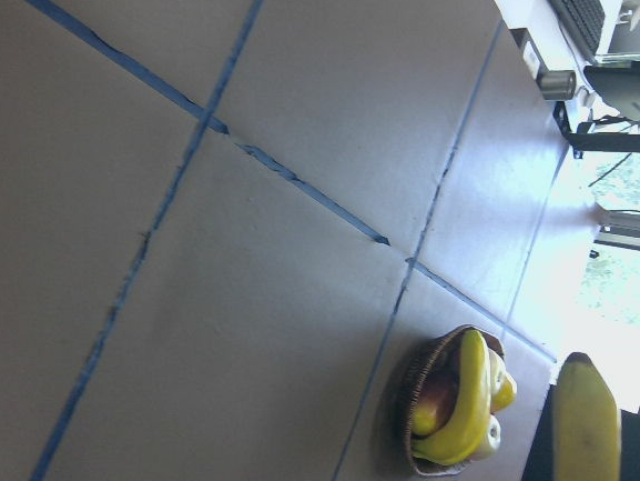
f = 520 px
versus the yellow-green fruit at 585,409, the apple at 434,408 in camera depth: farther
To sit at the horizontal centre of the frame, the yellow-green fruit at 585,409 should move left.
